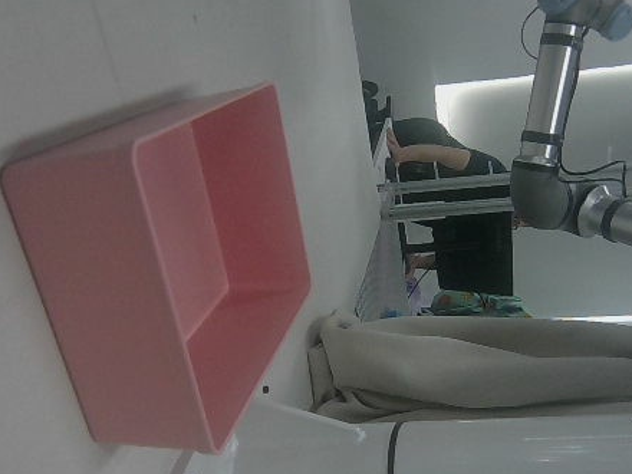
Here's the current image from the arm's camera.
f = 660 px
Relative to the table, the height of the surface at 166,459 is 0.0 centimetres.
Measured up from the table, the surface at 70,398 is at 0.0 centimetres.
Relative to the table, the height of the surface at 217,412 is 8.4 centimetres.
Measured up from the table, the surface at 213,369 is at 5.4 centimetres.
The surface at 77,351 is 1.5 centimetres above the table.
